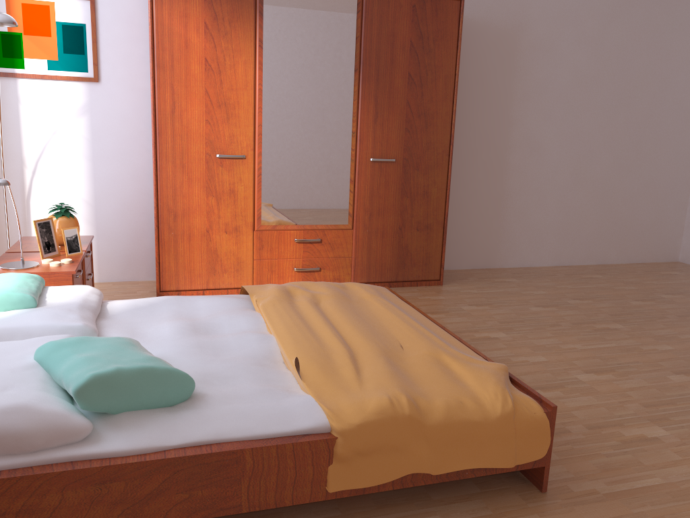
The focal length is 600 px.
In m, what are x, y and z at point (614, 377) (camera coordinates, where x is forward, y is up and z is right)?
(2.83, -0.56, 1.28)

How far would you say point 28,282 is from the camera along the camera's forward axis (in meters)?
2.37

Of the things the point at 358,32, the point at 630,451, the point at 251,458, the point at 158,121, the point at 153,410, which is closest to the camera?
the point at 251,458

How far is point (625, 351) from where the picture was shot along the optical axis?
3.19 m

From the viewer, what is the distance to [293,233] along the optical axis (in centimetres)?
399

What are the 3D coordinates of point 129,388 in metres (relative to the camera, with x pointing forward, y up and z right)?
(1.61, -0.35, -0.58)

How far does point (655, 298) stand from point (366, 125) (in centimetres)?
241

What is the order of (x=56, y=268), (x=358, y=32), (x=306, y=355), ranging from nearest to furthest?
(x=306, y=355) → (x=56, y=268) → (x=358, y=32)

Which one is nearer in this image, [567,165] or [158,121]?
[158,121]

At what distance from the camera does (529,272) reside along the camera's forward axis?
4940 millimetres

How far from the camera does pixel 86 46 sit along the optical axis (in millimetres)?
3784

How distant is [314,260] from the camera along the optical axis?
4.08m

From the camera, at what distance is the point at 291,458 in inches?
62.7

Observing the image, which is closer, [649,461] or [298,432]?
[298,432]

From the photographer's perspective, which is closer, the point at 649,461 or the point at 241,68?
the point at 649,461

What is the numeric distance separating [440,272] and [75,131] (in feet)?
8.74

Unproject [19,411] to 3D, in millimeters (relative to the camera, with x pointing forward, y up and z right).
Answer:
(1460, -373, -794)

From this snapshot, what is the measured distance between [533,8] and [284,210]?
2584 millimetres

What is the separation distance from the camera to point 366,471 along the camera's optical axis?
5.46 feet

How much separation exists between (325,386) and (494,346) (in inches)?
63.3

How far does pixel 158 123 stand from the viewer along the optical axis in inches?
141

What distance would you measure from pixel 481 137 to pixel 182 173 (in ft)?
7.84

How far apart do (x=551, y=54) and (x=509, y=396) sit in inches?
149
